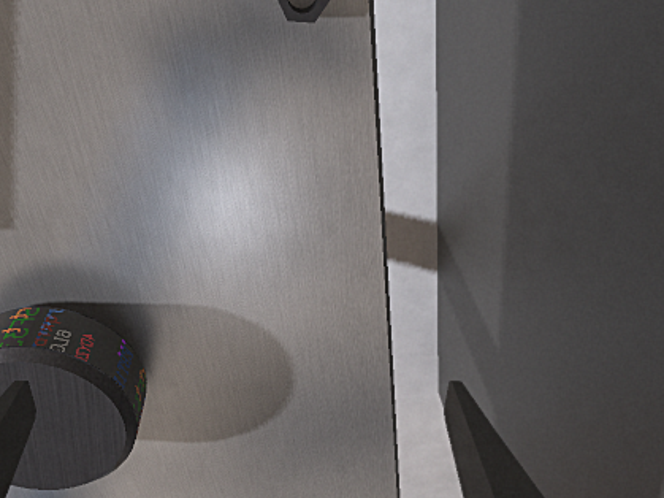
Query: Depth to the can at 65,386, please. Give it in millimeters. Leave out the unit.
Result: 254
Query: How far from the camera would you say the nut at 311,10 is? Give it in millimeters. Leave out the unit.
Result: 213
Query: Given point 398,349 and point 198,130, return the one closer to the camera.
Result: point 198,130
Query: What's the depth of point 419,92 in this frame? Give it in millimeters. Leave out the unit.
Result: 1210
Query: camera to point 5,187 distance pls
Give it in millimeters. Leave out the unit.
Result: 244
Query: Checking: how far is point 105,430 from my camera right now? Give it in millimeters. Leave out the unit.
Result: 269
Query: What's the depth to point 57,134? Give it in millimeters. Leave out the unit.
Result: 234
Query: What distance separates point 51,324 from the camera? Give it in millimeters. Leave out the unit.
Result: 261
